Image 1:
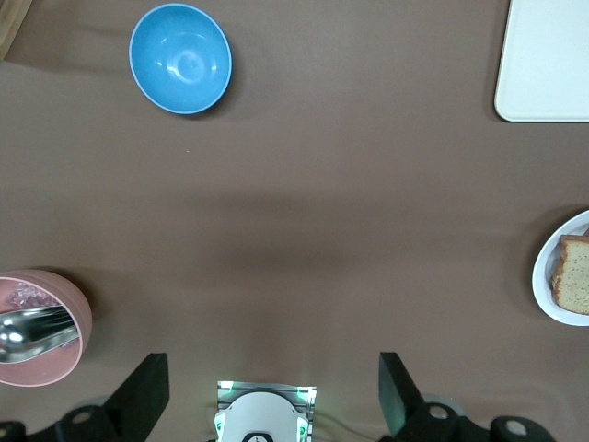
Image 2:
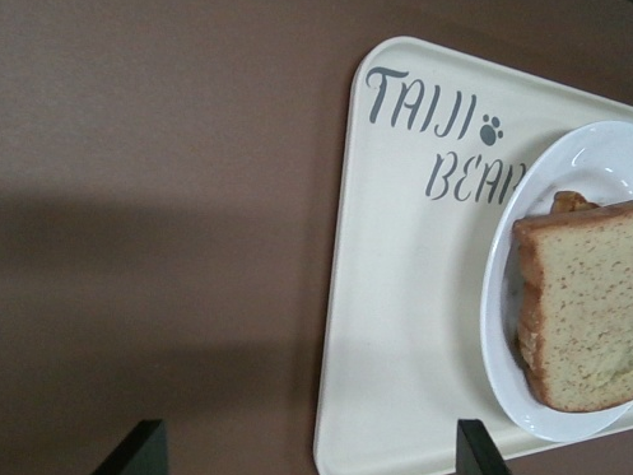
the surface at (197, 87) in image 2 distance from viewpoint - 23.3 cm
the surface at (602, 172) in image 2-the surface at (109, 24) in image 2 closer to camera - the surface at (109, 24) in image 2
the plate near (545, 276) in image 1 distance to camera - 61.4 cm
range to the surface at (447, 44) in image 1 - 51.4 cm
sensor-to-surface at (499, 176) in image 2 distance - 32.0 cm
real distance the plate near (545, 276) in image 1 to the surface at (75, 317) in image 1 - 77.4 cm
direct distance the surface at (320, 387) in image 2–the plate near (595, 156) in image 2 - 23.9 cm
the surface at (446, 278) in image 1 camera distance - 62.8 cm
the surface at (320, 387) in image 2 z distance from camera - 27.9 cm
